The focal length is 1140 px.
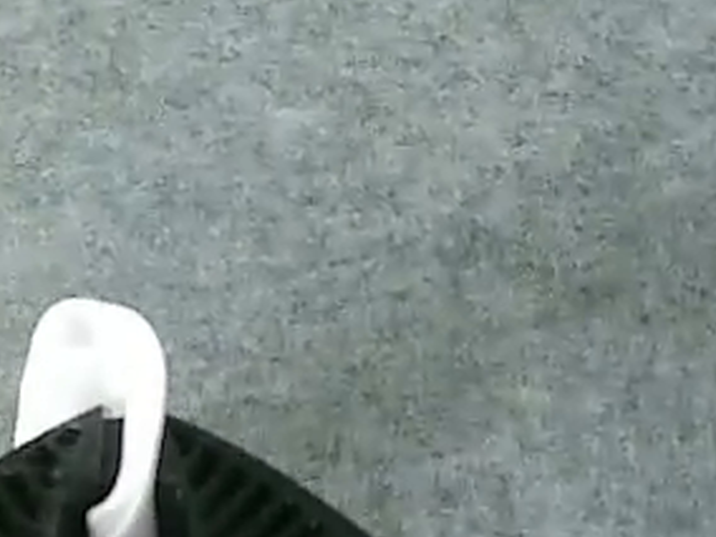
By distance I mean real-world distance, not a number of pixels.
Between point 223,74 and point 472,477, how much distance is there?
0.12 metres

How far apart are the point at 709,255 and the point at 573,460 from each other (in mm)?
58

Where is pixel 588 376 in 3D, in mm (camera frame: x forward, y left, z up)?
(274, -52, -25)

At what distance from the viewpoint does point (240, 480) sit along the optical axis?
12.4 centimetres

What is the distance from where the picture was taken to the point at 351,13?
11.77 inches

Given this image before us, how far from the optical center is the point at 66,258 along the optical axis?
0.29 metres

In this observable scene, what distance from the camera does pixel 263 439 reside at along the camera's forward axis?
0.27m

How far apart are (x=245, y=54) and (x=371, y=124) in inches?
1.51

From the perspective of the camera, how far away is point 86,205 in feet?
0.95

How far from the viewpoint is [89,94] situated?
0.971 feet

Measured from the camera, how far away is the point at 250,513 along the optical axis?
0.12 meters

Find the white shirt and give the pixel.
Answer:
(89,356)

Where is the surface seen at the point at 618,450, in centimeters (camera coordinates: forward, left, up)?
(27.1, -5.8, -4.1)

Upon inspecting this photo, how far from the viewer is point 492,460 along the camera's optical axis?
27.1 cm

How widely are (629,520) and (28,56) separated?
18.8cm
